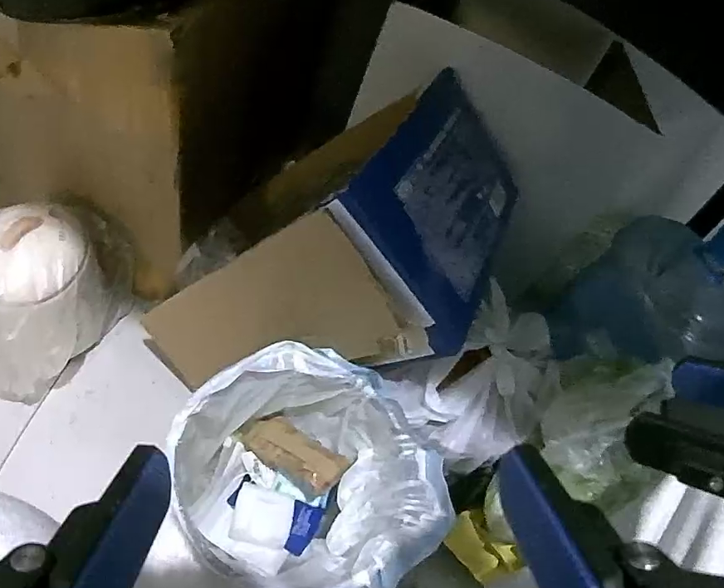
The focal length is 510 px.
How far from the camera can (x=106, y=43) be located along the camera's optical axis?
1.245 ft

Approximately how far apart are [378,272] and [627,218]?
1.552ft

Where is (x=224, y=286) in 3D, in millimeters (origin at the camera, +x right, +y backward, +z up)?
(-137, -497, 8)

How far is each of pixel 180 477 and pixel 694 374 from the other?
397 mm

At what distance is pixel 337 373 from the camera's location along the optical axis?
47.5cm

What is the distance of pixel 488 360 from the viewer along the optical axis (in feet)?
1.767

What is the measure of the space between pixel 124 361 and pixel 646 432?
701 millimetres

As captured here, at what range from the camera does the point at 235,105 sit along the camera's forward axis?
22.23 inches

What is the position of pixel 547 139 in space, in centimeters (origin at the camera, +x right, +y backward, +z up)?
(22.4, -56.8, 18.7)

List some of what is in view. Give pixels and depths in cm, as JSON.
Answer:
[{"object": "plain brown cardboard box", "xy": [74, 105], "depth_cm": 46.1}, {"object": "translucent whitish-blue plastic bin liner", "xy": [398, 521], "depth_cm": 42.6}]

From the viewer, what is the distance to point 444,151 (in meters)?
0.478

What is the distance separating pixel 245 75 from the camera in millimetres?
545

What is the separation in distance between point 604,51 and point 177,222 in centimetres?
75.2

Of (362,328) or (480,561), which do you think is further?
(480,561)

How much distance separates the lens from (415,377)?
0.523 metres

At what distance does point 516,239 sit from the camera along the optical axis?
708 mm

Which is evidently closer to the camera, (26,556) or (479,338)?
(26,556)
